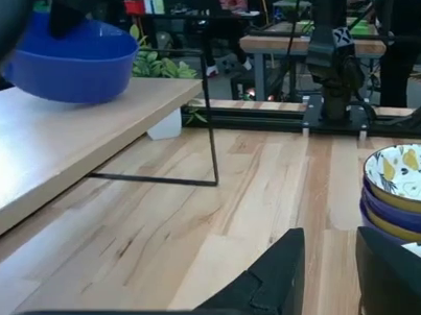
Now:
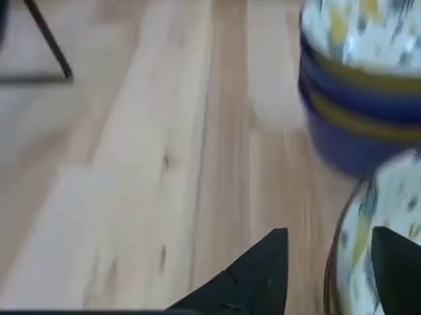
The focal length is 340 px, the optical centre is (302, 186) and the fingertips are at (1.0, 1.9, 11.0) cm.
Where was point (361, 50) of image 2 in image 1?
[403, 186]
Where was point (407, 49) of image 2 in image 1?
out of view
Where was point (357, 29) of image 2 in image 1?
[401, 174]
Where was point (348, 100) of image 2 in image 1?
[389, 214]
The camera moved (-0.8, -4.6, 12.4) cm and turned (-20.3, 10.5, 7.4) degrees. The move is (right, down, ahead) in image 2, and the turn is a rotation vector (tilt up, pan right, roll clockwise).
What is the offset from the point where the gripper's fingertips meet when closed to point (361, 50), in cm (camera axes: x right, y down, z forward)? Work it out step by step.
In image 1: (403, 186)
Lens distortion: small
With the camera's turn undone = (403, 186) rotated by (20.3, -10.5, -7.4) degrees = (333, 53)
Shift in x = 333 - 361 = -28 px
Pixels from centre = 333 - 302 = 31 px
Depth = (focal length * move right - pixels from centre * move ahead) / shift = (340 * (-0.8) - 31 * 12.4) / (-28) = (-272 - 384.4) / (-28) = -656.4 / (-28) = 23.4 cm
Right of the camera = (x - centre x) * depth / focal length = (361 - 302) * 23.4 / 340 = 4.1 cm
Down from the camera = (y - centre y) * depth / focal length = (50 - 186) * 23.4 / 340 = -9.4 cm
From the fingertips = (right, down, depth) - fingertips = (4.1, -9.4, 23.4) - (1.0, 1.9, 11.0) = (3.1, -11.3, 12.4) cm
Between the fingers? no
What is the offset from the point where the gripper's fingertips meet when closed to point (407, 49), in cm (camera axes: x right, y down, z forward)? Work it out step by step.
In image 1: out of view, so can't triangulate
Estimated depth ≈ 24.0 cm
Right of the camera ≈ 7.5 cm
Down from the camera ≈ -9.8 cm
From the fingertips = (right, down, depth) - fingertips = (7.5, -9.8, 24.0) - (1.0, 1.9, 11.0) = (6.5, -11.7, 13.0) cm
Between the fingers? no
